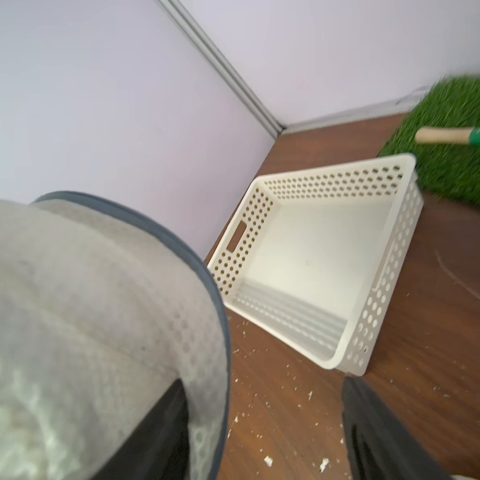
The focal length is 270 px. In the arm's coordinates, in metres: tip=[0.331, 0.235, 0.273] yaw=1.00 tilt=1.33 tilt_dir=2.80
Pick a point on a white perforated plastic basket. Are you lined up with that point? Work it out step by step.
White perforated plastic basket: pixel (307, 274)
Going straight down, the gripper lands at: (462, 472)
Error right in the picture ≈ -0.114 m
Error up in the picture ≈ 0.256 m
Picture right, in the arm's axes = (cos(yaw), sin(yaw)) = (cos(1.00), sin(1.00)) = (0.540, 0.841)
Picture up, in the arm's axes = (-sin(yaw), cos(yaw)) = (-0.841, 0.540)
Move = error right * picture right + error up * picture up = -0.114 * (0.540, 0.841) + 0.256 * (-0.841, 0.540) = (-0.277, 0.042) m
Goal = tip + move = (0.331, 0.235) + (-0.277, 0.042) = (0.054, 0.277) m
Distance to move = sqrt((-0.277)^2 + 0.042^2) = 0.280 m
Lined up (within 0.02 m)? 0.280 >= 0.02, so no
